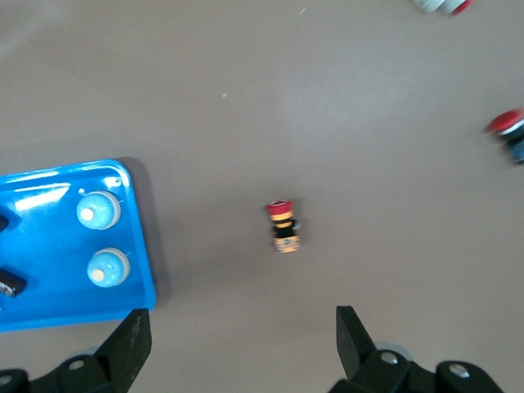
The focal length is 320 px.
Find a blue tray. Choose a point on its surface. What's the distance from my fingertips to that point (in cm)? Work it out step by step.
Where the fingertips would meet: pixel (243, 313), depth ≈ 16.4 cm
Blue tray: pixel (47, 249), depth ≈ 54.8 cm
Forward = object depth - fingertip depth = 54.8 - 16.4 = 38.4 cm
Right of the fingertips ≈ -36.7 cm
Down from the fingertips ≈ 3.0 cm
Total distance = sqrt(forward^2 + right^2 + down^2) = sqrt(38.4^2 + (-36.7)^2 + 3.0^2) = 53.2 cm
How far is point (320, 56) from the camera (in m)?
0.469
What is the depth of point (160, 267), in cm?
54.3
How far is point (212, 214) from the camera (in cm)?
52.0
